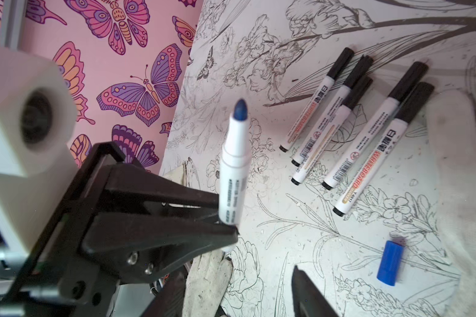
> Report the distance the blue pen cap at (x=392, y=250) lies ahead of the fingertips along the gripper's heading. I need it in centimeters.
approximately 7.0cm
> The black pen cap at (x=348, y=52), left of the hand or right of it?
right
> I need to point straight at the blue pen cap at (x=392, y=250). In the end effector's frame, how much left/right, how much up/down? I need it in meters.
0.137m right; 0.054m down
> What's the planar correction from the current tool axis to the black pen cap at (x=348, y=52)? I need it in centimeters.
12.8cm right; 9.3cm up
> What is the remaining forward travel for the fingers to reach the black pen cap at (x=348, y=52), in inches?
approximately 8.2in
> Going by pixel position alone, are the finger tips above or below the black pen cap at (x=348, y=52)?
below
